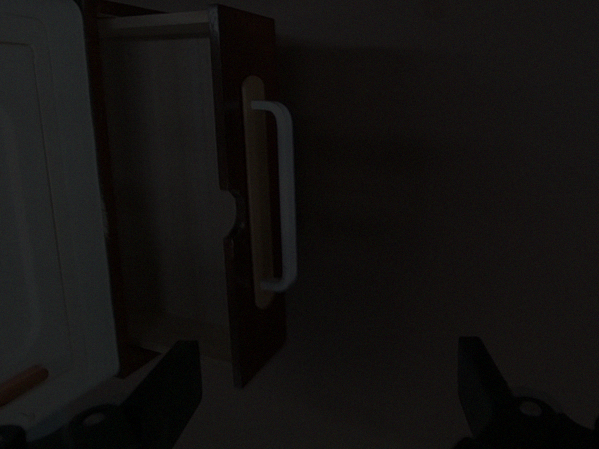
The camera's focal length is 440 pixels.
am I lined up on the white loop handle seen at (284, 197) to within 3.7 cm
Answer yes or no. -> No
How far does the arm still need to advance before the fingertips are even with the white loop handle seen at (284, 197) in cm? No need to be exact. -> Approximately 21 cm.
